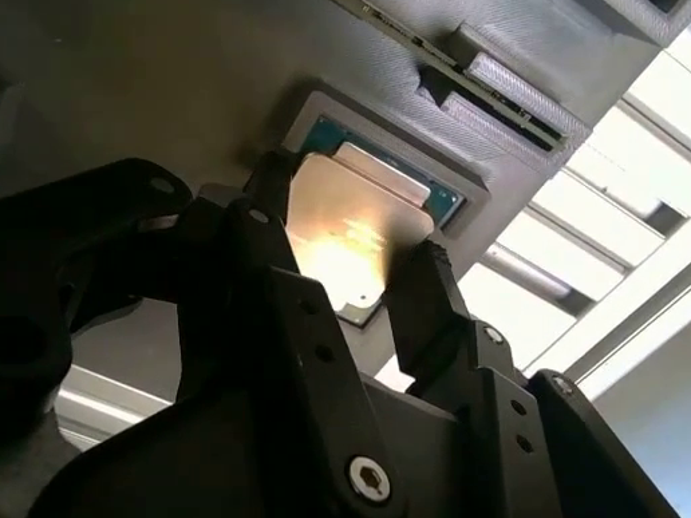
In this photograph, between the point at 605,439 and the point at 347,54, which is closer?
the point at 605,439

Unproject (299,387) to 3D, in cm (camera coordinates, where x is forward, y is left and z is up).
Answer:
(7.0, 0.6, -1.7)

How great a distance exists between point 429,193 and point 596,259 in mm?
75

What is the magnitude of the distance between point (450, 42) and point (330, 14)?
31mm

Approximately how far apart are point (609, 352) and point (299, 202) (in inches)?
5.60

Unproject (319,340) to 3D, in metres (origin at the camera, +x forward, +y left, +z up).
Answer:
(0.081, 0.004, -0.012)

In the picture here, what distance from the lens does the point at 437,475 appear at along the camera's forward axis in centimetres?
7.9

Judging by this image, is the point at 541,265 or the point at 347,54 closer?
the point at 347,54

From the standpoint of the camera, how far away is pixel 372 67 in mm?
138

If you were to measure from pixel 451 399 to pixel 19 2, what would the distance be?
0.451 ft

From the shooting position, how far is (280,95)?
0.141 m

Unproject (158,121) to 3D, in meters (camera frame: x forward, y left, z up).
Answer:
(0.143, 0.051, 0.038)

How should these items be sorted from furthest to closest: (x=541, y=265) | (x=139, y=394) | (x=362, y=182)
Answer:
(x=139, y=394) → (x=541, y=265) → (x=362, y=182)

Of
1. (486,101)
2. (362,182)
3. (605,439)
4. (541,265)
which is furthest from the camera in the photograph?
(541,265)

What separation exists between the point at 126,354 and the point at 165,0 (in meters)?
0.120

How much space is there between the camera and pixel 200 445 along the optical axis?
2.63 inches

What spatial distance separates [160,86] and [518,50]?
0.095 meters

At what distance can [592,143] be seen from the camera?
16.0cm

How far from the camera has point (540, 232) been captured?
6.93 inches

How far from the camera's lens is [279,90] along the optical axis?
0.461 ft

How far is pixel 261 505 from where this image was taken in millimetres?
65

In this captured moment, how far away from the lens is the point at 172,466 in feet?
0.205

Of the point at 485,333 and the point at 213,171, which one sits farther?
the point at 213,171
